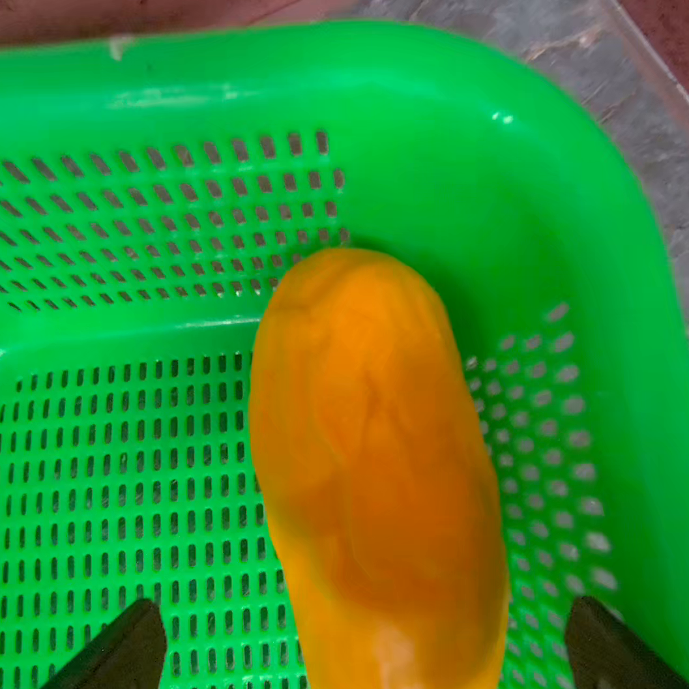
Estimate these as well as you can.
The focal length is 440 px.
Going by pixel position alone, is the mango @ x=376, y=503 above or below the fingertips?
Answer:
above
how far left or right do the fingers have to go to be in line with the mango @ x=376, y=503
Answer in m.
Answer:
0.002 to the right
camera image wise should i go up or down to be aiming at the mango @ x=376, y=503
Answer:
up
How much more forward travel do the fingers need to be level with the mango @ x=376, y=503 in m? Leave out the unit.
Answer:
0.024
